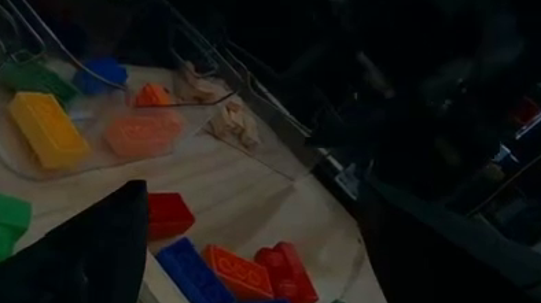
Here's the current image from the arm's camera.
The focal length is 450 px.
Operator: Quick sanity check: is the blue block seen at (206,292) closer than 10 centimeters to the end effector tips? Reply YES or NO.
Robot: NO
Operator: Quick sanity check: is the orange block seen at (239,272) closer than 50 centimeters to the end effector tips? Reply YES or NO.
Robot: YES
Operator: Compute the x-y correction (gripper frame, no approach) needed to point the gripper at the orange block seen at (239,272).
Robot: 0.8 centimeters to the right, 19.3 centimeters down
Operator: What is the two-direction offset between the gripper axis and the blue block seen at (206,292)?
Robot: 1.9 centimeters to the left, 17.7 centimeters down
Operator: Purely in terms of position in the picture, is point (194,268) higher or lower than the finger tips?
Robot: lower
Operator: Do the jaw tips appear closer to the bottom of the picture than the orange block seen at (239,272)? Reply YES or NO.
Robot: NO
